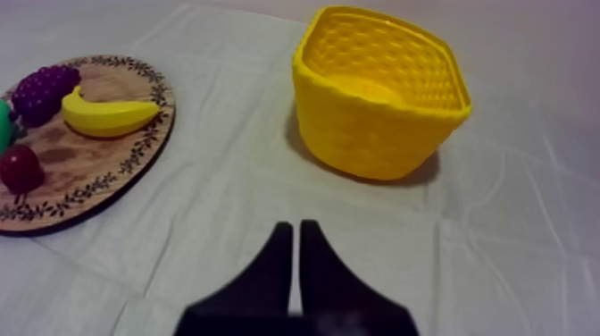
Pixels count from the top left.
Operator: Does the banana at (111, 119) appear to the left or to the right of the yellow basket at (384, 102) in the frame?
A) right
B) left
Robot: B
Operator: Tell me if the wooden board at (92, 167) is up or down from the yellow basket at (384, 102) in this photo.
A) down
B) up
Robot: A
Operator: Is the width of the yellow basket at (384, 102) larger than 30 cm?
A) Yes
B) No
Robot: B
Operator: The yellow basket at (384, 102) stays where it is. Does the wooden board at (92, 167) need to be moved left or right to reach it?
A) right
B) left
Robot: A
